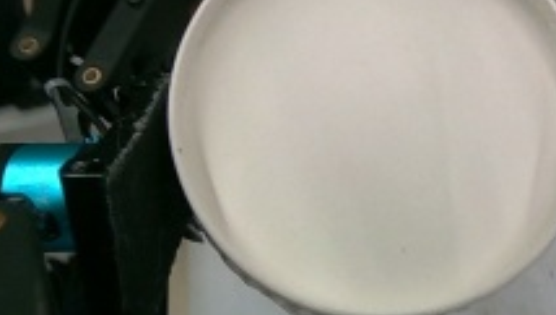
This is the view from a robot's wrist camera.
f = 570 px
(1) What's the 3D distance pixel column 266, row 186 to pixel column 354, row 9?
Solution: around 3.1 cm
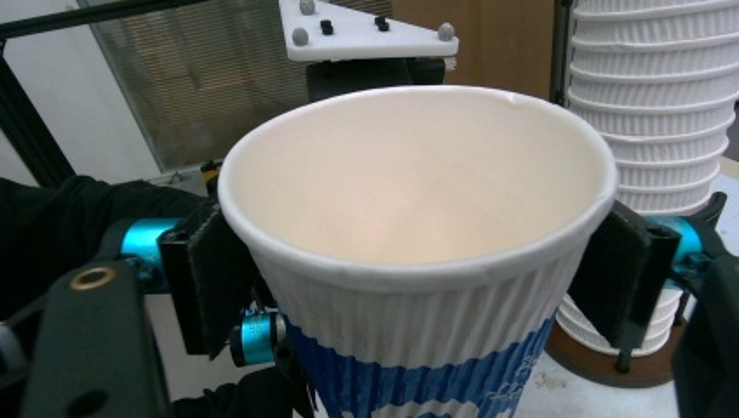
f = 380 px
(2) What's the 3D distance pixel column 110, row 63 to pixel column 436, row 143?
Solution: around 282.3 cm
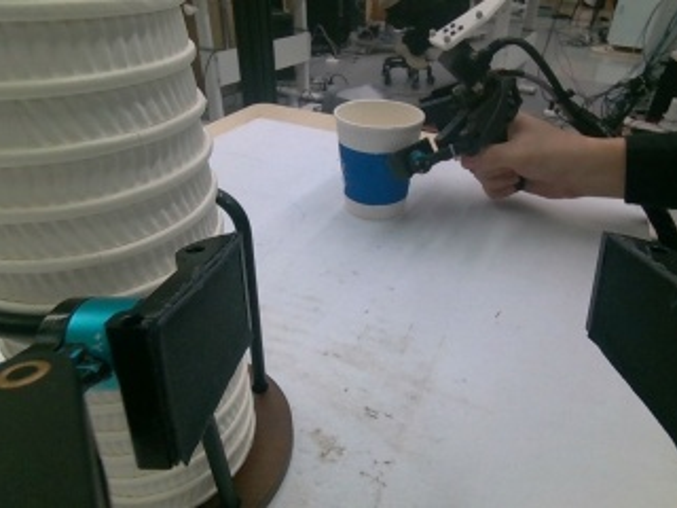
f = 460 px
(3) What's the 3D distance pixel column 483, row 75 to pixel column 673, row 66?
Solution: around 255.1 cm
